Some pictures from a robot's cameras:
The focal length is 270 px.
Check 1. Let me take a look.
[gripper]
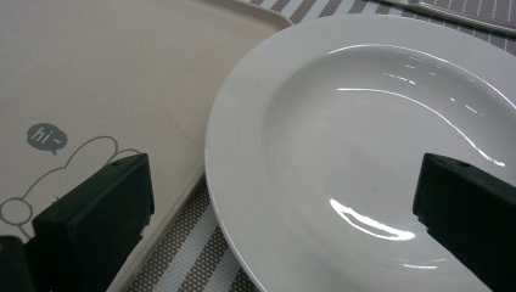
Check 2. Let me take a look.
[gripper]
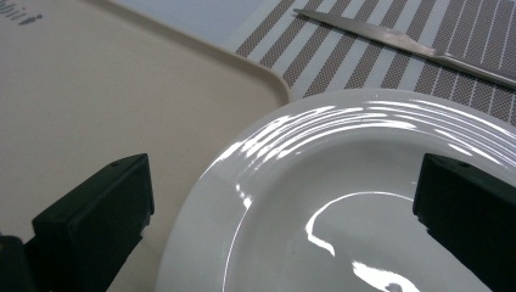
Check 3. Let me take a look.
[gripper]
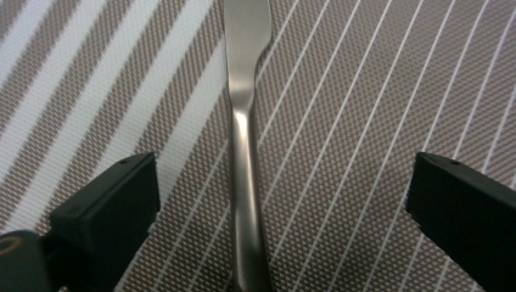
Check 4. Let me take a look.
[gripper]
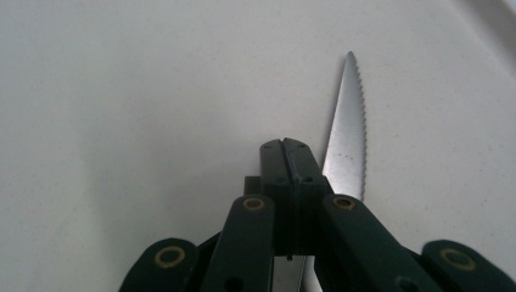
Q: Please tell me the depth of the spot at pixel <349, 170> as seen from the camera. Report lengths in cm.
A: 9.2 centimetres
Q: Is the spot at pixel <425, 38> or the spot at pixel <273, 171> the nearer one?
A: The spot at pixel <273, 171>
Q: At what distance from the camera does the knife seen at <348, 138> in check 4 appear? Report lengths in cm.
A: 11.0 centimetres
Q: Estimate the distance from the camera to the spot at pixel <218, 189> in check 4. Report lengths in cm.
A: 11.1 centimetres
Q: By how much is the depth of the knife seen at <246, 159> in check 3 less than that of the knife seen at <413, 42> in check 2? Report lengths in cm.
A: 10.5 centimetres
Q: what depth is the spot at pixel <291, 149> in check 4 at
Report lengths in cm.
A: 9.0 centimetres
